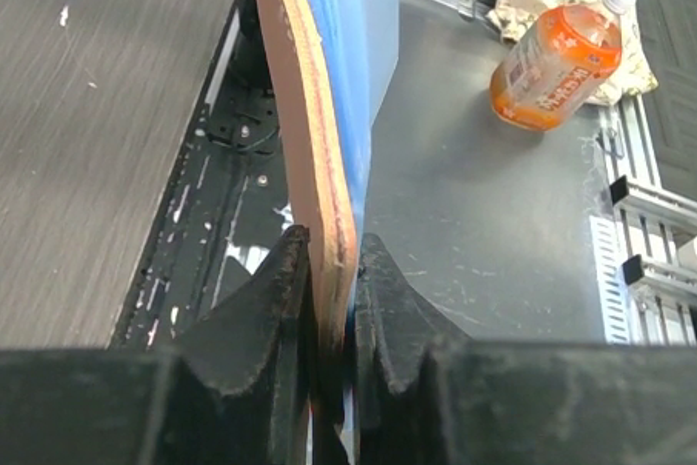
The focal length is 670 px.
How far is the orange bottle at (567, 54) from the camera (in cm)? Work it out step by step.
True size ≈ 10.0 cm
Opposite edges: (536, 23), (599, 86)
Size in pixels = √((599 − 536)² + (86 − 23)²) = 89 px
Distance from the camera = focal length × true size / size in pixels = 670 × 10.0 / 89 = 75.3 cm
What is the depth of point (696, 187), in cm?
233.0
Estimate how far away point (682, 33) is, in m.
2.959
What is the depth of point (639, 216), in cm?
81.9
